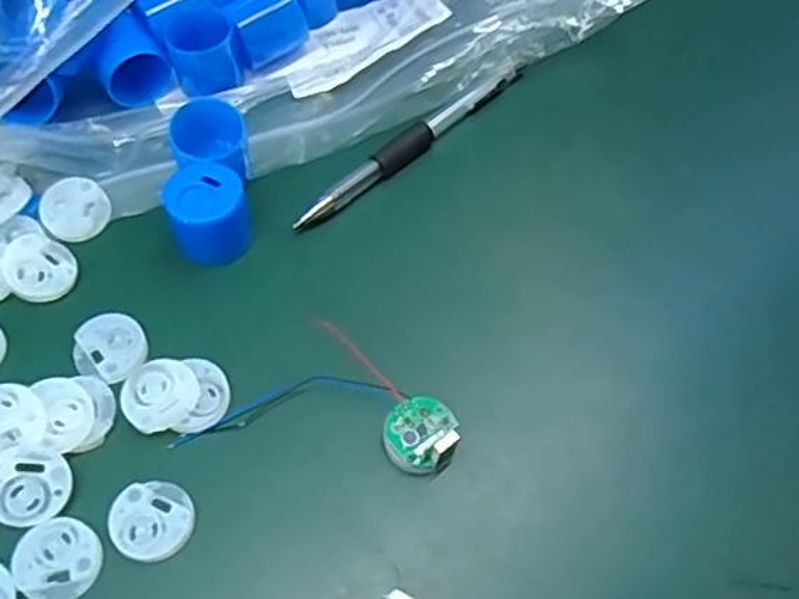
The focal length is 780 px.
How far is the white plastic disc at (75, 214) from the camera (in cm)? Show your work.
Edges: (37, 210), (112, 210)
True size across the line of sight ≈ 3.0 cm
Size in pixels = 112 − 37 = 75 px
Depth = focal length × true size ÷ size in pixels = 780 × 3.0 ÷ 75 = 31.2 cm
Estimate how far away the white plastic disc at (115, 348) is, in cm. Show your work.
Edges: (73, 349), (148, 349)
True size across the line of sight ≈ 2.8 cm
Size in pixels = 148 − 73 = 75 px
Depth = focal length × true size ÷ size in pixels = 780 × 2.8 ÷ 75 = 29.1 cm
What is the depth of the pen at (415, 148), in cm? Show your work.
Edges: (295, 230), (511, 69)
True size across the line of sight ≈ 11.5 cm
Size in pixels = √((511 − 295)² + (230 − 69)²) = 269 px
Depth = focal length × true size ÷ size in pixels = 780 × 11.5 ÷ 269 = 33.3 cm
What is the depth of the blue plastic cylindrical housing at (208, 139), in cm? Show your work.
Edges: (180, 107), (244, 182)
True size across the line of sight ≈ 4.0 cm
Size in pixels = √((244 − 180)² + (182 − 107)²) = 99 px
Depth = focal length × true size ÷ size in pixels = 780 × 4.0 ÷ 99 = 31.5 cm
